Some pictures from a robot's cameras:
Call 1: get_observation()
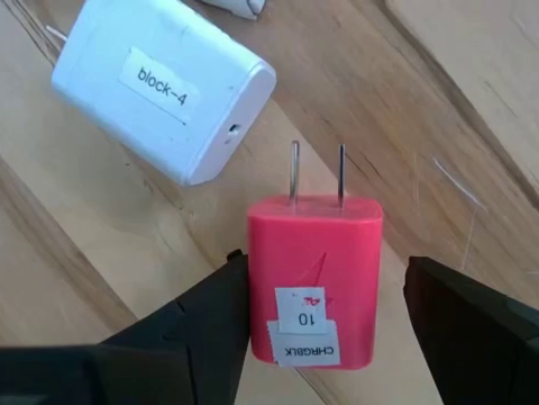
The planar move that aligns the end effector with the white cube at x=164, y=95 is 4 centimeters left and 5 centimeters up.
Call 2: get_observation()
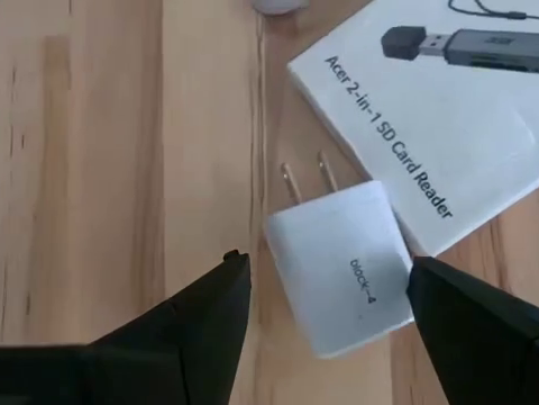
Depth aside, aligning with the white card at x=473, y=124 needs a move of 5 centimeters right and 4 centimeters up.
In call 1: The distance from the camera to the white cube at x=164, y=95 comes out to 9 centimeters.
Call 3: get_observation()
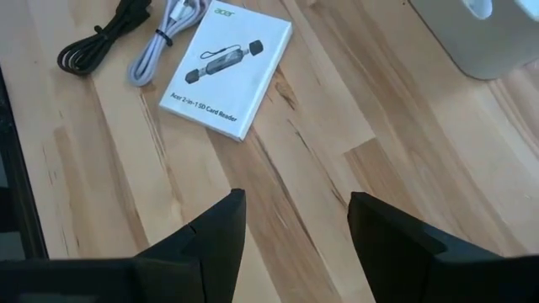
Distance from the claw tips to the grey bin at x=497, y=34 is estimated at 19 centimeters.
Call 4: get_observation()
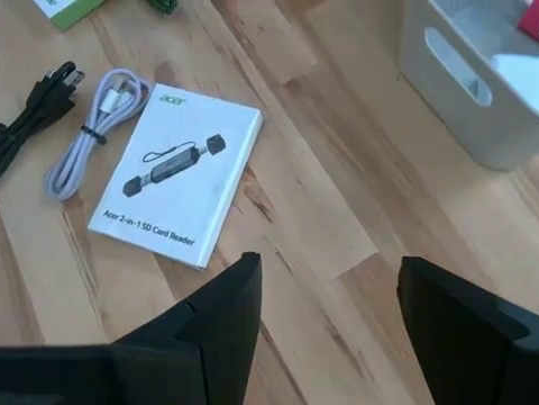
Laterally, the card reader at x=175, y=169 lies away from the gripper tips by 10 centimeters left.
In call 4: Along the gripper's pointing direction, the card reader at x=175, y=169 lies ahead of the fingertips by 15 centimeters.
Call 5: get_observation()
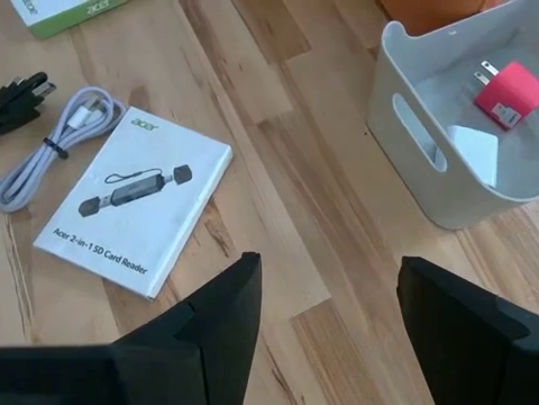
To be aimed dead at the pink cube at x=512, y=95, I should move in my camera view up.
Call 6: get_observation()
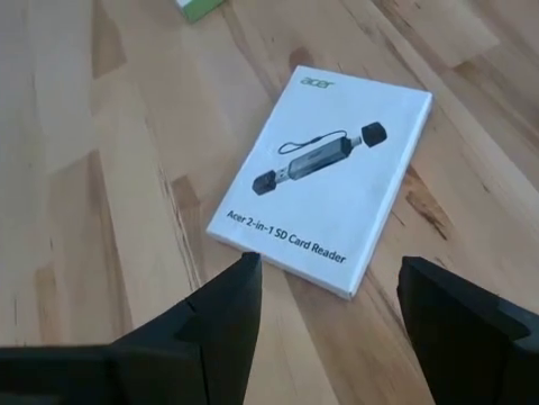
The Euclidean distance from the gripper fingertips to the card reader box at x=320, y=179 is 9 centimeters.
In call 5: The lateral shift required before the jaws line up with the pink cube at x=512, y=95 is 16 centimeters right.
